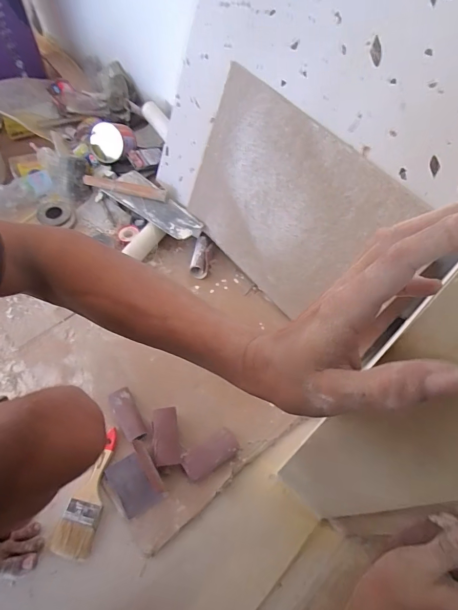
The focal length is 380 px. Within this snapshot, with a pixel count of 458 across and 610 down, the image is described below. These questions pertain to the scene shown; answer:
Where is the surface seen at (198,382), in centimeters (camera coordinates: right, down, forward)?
(-6.4, 15.8, 77.4)

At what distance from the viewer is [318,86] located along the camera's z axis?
599 mm

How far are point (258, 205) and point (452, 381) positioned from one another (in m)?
0.631

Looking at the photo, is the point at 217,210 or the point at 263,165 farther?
the point at 217,210

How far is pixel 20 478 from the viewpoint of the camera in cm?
35.9

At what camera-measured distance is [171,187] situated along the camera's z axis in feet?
3.034

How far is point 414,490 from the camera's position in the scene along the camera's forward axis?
300mm

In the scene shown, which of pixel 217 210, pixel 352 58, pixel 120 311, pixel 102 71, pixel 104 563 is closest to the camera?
pixel 120 311

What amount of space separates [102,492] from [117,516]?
0.048m

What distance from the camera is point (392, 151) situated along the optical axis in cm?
56.9

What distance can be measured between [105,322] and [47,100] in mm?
1053

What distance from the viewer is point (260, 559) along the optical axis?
2.035ft

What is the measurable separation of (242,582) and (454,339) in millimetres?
620

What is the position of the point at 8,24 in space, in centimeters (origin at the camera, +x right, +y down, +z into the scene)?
(-61.1, -77.8, 104.2)

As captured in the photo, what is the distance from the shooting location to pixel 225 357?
253mm

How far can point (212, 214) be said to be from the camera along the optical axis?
86.1 cm

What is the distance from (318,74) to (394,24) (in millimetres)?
120

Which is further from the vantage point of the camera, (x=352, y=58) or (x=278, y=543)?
(x=278, y=543)

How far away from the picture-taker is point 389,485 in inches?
13.05

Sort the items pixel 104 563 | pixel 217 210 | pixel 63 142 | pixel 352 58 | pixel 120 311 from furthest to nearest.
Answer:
1. pixel 63 142
2. pixel 217 210
3. pixel 104 563
4. pixel 352 58
5. pixel 120 311

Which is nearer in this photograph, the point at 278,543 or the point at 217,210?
the point at 278,543

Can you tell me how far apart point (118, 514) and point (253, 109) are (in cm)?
75.3

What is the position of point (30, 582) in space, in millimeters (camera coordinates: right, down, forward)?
(-311, 437, 592)
